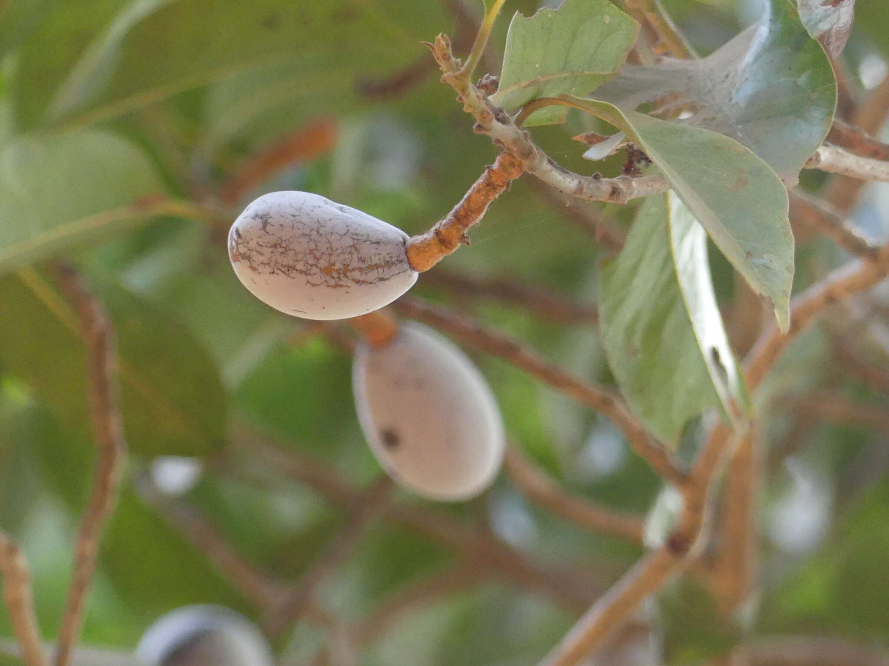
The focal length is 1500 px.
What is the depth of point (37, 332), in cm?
38.9
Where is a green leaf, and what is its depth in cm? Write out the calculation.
Position in the image: (666, 321)
Edge pixels: (652, 196), (676, 438)
Apparent span = √((676 − 652)² + (438 − 196)²) = 243 px
Physical span ≈ 4.4 cm
Distance from the camera = focal length × physical span / apparent span = 1500 × 4.4 / 243 = 27.2 cm
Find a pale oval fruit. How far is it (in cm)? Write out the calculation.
Position in the image: (317, 256)
Edge pixels: (228, 235), (415, 278)
Apparent span = √((415 − 228)² + (278 − 235)²) = 192 px
Physical span ≈ 2.8 cm
Distance from the camera = focal length × physical span / apparent span = 1500 × 2.8 / 192 = 21.9 cm
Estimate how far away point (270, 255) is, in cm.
21.8
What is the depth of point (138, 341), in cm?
39.4
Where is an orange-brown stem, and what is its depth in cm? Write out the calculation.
Position in the image: (463, 214)
Edge pixels: (412, 267), (517, 158)
Apparent span = √((517 − 412)² + (267 − 158)²) = 151 px
Physical span ≈ 2.2 cm
Distance from the camera = focal length × physical span / apparent span = 1500 × 2.2 / 151 = 21.9 cm
